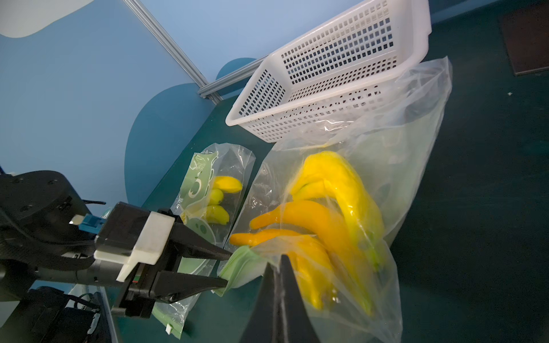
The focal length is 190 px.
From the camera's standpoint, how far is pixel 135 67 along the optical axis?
72.9 centimetres

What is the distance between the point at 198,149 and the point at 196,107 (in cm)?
25.4

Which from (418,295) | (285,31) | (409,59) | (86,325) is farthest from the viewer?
(285,31)

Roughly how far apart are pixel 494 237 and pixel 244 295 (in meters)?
0.284

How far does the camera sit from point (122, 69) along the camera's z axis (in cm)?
70.1

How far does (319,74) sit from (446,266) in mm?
453

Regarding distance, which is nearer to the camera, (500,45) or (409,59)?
(409,59)

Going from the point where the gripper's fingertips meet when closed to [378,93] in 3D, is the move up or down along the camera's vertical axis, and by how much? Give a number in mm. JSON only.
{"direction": "up", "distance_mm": 138}

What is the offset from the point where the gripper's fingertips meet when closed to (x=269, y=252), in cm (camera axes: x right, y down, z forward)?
(-0.4, 1.4, 5.5)

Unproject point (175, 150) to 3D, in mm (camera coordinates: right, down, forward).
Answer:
(-419, -57, 827)

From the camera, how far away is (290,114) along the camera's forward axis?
341 mm

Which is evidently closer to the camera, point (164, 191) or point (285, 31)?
point (285, 31)

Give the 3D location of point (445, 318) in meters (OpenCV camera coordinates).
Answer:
(0.143, 0.120, 0.161)

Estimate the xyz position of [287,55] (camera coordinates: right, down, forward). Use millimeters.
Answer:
(37, -265, 501)

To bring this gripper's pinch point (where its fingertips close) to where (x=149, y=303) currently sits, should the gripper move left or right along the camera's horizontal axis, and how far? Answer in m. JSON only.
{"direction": "left", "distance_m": 0.131}

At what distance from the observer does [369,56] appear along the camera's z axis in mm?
433

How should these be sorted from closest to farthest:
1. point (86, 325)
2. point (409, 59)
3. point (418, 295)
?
point (418, 295) → point (409, 59) → point (86, 325)

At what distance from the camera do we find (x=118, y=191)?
27.36 inches

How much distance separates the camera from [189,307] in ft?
0.981

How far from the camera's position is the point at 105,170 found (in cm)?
66.8

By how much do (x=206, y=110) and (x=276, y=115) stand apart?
68.6 centimetres

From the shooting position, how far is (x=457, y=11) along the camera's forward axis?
37.4 cm

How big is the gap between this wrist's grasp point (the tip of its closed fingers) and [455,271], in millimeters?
186

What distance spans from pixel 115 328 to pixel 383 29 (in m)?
0.778

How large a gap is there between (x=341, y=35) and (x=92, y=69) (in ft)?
2.582

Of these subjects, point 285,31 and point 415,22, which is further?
point 285,31

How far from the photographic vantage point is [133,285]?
0.623ft
